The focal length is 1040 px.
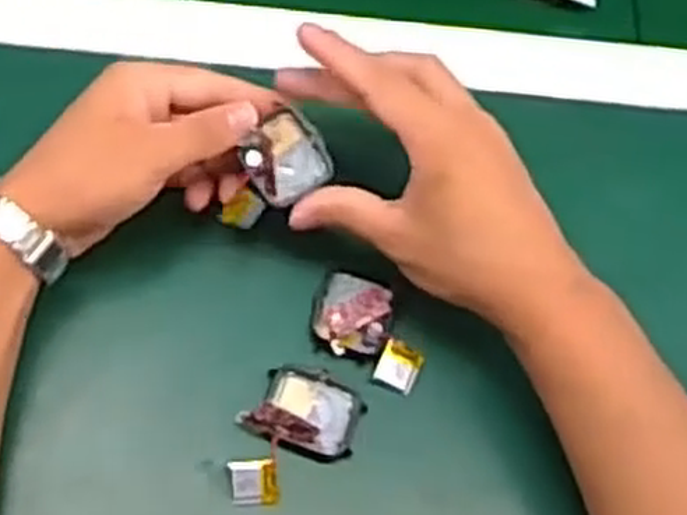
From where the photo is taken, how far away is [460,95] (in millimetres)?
476

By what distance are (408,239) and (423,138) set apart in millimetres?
44

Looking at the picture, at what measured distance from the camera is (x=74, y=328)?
49.0cm

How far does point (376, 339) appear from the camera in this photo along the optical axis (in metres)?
0.504

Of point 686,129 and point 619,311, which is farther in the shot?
point 686,129

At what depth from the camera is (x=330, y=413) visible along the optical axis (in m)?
0.490

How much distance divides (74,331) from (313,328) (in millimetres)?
114

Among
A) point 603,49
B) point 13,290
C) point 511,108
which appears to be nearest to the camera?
point 13,290

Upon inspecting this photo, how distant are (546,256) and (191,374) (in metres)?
0.171

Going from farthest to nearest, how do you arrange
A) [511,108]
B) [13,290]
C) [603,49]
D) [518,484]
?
1. [603,49]
2. [511,108]
3. [518,484]
4. [13,290]

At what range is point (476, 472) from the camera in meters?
0.491

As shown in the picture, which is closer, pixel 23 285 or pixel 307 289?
pixel 23 285

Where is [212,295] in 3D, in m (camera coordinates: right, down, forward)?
(-0.064, 0.019, 0.509)

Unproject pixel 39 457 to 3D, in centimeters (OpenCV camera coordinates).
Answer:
(-13.8, 9.1, 46.7)

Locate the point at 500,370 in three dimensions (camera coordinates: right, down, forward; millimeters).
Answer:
(74, 54, 509)

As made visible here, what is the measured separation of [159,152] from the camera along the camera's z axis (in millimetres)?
463

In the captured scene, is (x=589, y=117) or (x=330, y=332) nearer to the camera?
(x=330, y=332)

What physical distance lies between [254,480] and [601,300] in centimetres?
17.1

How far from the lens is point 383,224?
1.534 feet

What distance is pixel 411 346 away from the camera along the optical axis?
51.0 centimetres

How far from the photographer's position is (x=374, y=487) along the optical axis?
1.587ft

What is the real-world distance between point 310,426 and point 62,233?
0.142m

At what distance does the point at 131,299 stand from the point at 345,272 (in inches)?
4.18
